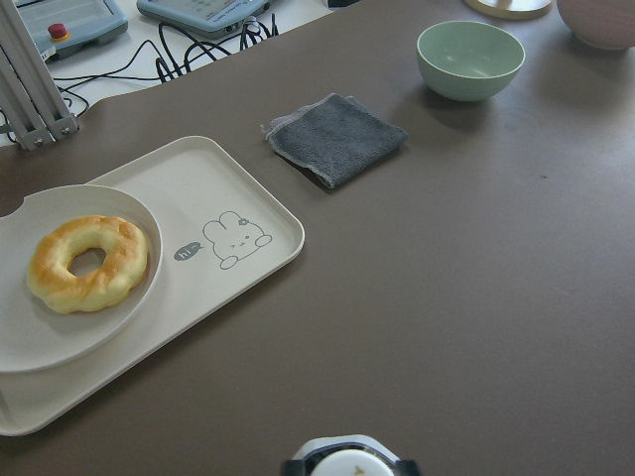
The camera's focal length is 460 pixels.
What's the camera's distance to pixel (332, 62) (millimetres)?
658

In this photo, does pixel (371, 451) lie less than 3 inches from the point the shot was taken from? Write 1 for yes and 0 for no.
0

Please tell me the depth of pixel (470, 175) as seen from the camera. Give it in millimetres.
521

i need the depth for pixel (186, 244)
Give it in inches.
18

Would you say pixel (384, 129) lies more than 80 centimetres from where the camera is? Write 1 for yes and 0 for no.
0

